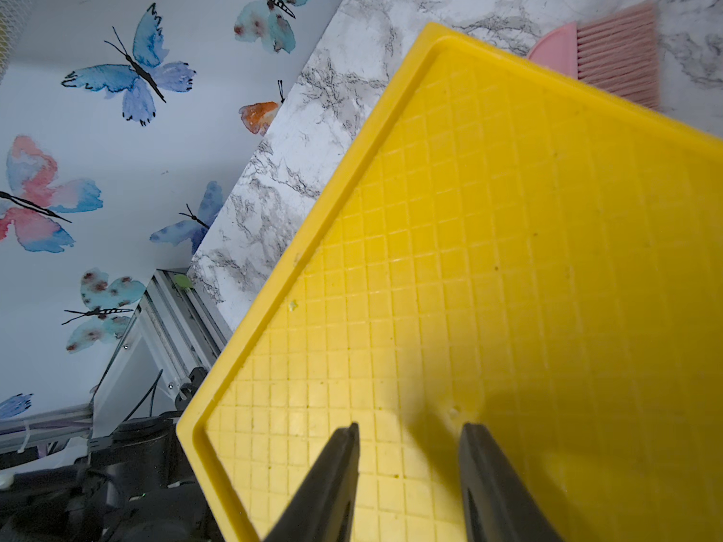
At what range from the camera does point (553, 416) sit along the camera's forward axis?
0.276ft

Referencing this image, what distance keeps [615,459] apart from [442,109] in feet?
0.371

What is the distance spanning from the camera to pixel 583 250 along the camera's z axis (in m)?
0.084

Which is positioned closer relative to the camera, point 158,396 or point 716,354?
point 716,354

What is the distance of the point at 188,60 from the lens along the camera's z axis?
47.7 cm

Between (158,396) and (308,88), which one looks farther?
(158,396)

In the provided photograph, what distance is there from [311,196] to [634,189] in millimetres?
405

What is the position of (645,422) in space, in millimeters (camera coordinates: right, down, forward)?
(71, 36, 73)

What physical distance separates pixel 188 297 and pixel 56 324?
0.181m

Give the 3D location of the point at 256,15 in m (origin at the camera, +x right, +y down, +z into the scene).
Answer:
(-0.150, -0.352, 0.489)

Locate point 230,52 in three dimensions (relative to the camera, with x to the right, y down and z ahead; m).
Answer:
(-0.189, -0.302, 0.499)

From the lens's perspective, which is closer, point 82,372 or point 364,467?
point 364,467

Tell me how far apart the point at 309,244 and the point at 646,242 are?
0.369ft

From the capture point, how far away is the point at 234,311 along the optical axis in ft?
1.654

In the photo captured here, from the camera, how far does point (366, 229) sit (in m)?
0.125

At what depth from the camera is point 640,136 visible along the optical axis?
7.9cm

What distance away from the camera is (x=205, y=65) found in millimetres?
491

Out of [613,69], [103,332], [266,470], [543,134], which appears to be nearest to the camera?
[543,134]

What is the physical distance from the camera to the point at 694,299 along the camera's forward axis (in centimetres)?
7.0

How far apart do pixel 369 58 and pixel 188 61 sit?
255 millimetres

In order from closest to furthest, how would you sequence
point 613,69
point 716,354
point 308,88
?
point 716,354 → point 613,69 → point 308,88

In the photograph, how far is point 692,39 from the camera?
0.239 meters

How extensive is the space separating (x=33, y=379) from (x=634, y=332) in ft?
2.592
